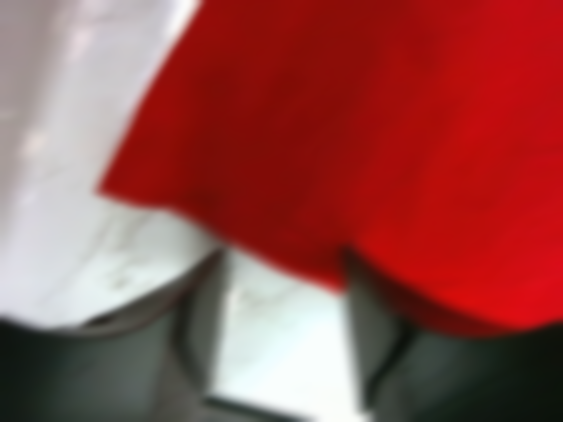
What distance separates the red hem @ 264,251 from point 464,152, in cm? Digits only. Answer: 9.2
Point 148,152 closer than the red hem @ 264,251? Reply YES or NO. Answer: YES.
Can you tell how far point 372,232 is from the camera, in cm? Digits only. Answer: 15.3
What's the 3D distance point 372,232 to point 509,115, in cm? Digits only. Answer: 7.1
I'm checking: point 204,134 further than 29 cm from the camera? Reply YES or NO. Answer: NO.
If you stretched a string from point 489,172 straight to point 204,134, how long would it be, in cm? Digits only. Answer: 11.8
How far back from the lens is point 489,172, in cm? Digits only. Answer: 14.5
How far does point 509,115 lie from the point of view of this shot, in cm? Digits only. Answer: 13.4
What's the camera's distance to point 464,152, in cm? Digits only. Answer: 13.9
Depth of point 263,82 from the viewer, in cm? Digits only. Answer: 12.0
